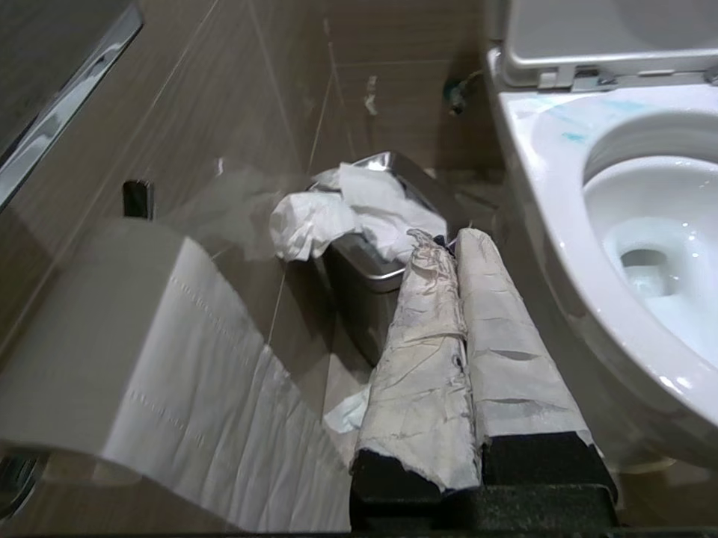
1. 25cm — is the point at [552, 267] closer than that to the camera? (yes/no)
no
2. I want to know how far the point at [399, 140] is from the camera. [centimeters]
114.1cm
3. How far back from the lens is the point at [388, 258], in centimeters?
63.3cm
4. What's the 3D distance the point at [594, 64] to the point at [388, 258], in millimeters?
345mm
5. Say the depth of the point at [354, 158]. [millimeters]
1201mm
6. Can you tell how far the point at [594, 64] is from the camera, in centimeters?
55.8cm
